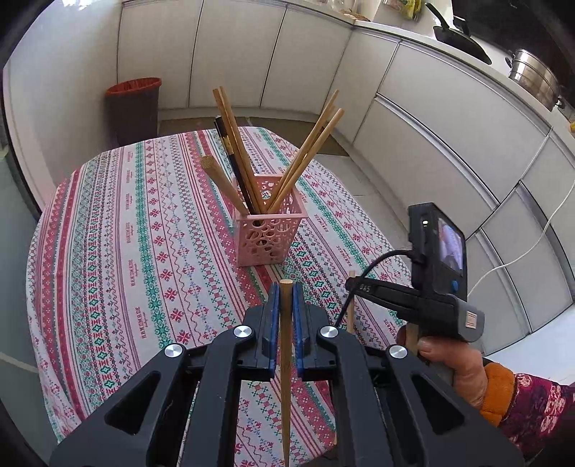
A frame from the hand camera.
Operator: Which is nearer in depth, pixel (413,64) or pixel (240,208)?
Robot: pixel (240,208)
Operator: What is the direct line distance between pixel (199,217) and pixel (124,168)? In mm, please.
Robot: 222
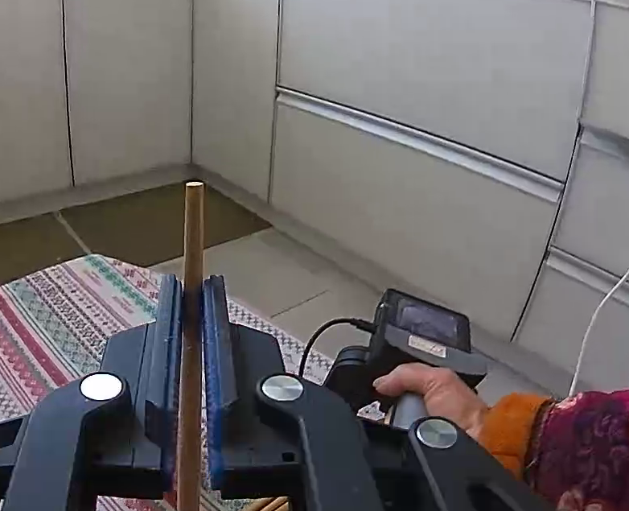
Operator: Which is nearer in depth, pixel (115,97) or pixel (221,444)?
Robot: pixel (221,444)
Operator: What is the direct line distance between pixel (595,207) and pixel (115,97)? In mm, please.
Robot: 1208
